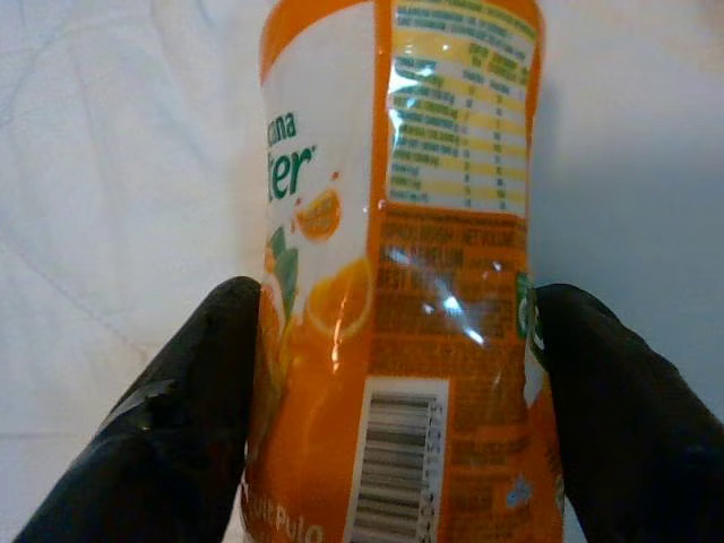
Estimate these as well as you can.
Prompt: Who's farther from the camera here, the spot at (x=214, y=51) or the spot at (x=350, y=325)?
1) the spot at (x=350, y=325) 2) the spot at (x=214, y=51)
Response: 2) the spot at (x=214, y=51)

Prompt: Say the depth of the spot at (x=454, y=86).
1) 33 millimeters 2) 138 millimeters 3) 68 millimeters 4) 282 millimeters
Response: 3) 68 millimeters

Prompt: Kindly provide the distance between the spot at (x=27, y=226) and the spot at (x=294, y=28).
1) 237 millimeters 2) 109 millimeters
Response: 2) 109 millimeters

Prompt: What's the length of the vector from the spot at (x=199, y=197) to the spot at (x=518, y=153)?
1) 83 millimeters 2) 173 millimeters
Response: 1) 83 millimeters

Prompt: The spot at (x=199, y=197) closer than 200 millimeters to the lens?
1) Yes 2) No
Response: 1) Yes

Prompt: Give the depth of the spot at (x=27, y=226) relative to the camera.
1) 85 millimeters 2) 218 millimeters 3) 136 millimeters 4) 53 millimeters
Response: 3) 136 millimeters

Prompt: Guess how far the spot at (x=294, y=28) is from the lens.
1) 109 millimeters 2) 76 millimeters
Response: 2) 76 millimeters

